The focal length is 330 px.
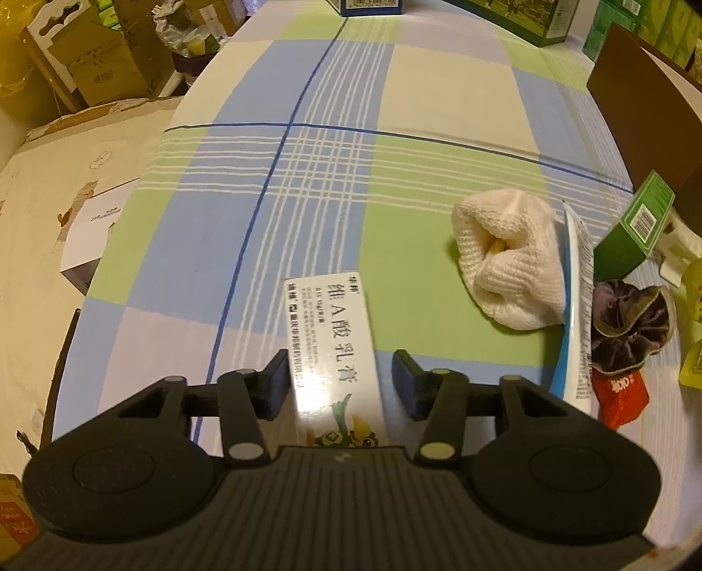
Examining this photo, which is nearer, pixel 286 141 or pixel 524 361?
pixel 524 361

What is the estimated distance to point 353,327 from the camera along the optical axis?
144 millimetres

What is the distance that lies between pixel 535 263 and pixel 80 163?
97.7 centimetres

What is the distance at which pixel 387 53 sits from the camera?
0.292 metres

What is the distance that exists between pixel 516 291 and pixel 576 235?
0.052 m

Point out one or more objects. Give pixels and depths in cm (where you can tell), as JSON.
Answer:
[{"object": "checked tablecloth", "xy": [307, 176], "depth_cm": 22.1}, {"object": "red packet", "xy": [619, 395]}, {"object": "blue-white tube", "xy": [575, 308], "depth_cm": 13.5}, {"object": "white knitted cloth", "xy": [505, 264], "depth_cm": 14.6}, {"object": "dark scrunchie", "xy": [628, 325]}]

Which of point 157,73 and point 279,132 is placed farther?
point 157,73

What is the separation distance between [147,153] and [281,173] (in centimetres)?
59.0

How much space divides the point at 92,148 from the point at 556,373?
3.338 ft

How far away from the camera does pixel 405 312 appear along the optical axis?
0.181m

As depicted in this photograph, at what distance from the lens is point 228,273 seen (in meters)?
0.192

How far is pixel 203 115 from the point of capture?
0.833 ft

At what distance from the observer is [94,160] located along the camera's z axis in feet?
2.009

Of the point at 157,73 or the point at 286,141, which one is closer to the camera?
the point at 286,141

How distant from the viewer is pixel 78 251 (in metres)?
0.283

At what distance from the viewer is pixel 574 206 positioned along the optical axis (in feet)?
0.698

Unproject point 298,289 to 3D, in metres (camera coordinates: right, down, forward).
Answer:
(-0.022, 0.003, 0.154)

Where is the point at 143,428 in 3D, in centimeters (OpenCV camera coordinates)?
(-4.7, 3.4, 6.0)
